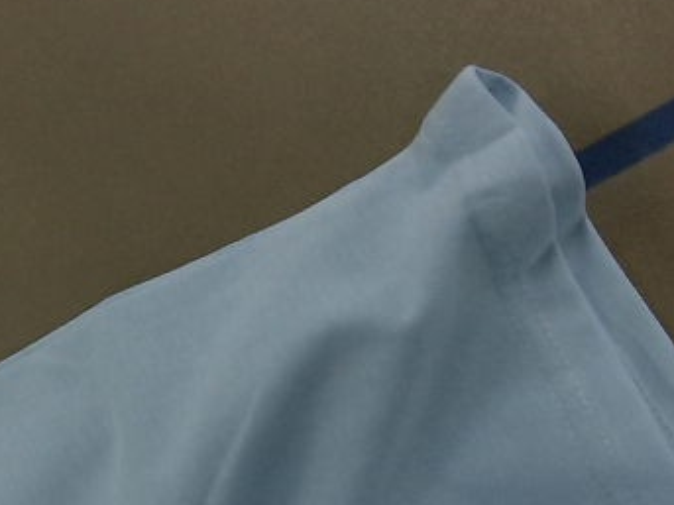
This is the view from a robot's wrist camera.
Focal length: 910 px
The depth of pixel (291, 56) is 25.9 centimeters.
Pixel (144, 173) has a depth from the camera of 26.5 centimeters.
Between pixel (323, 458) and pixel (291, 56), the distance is 11.3 centimeters.
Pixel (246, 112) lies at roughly 26.0 centimeters from the camera.
